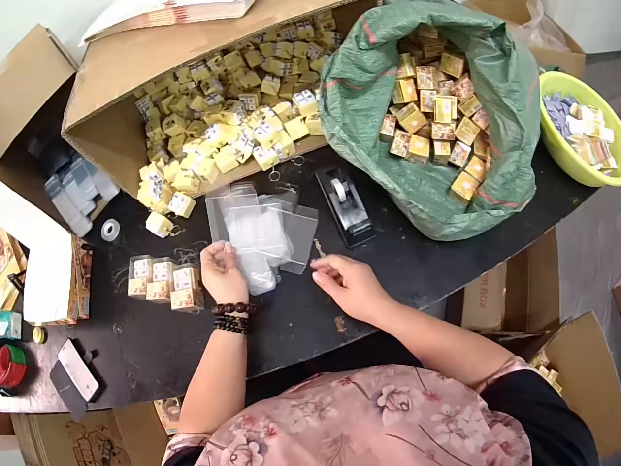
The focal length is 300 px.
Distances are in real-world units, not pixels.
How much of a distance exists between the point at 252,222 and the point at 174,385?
37.5 cm

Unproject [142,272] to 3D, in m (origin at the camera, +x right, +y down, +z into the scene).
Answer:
(-0.353, 0.087, 0.564)

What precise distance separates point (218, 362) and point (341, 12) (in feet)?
2.832

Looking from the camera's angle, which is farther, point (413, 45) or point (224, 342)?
point (413, 45)

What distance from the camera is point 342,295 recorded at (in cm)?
41.7

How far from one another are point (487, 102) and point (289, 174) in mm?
440

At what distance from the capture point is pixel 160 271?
1.816ft

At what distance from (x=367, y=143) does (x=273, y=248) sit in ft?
0.869

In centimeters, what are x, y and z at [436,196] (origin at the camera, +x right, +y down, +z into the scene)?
(26.1, -7.4, 58.4)

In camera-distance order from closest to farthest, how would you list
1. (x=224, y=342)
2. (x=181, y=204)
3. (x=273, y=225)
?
1. (x=224, y=342)
2. (x=273, y=225)
3. (x=181, y=204)

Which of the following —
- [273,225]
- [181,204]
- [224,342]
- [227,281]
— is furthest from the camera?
[181,204]

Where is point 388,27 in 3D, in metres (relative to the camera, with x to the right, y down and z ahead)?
(0.128, -0.318, 0.382)

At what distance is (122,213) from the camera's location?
664mm

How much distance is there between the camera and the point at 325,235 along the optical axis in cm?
58.6

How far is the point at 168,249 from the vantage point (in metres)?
0.616

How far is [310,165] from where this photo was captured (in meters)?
0.647

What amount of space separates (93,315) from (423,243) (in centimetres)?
76.9

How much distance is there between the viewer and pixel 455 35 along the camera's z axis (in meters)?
0.449

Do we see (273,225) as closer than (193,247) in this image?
Yes

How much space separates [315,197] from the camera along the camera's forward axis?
1.984ft

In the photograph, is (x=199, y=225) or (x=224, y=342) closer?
(x=224, y=342)

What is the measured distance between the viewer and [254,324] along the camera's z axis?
531 millimetres

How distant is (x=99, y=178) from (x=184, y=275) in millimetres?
424
